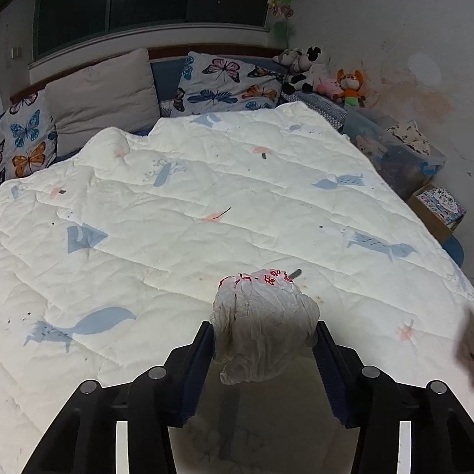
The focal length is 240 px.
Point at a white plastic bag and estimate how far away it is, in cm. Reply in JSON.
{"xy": [263, 318], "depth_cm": 11.1}
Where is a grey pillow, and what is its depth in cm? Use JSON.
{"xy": [114, 91], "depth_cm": 78.8}
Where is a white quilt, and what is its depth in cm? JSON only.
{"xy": [92, 265], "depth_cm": 16.4}
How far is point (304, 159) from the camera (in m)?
0.301
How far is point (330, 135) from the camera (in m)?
0.348
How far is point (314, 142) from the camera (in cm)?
33.2
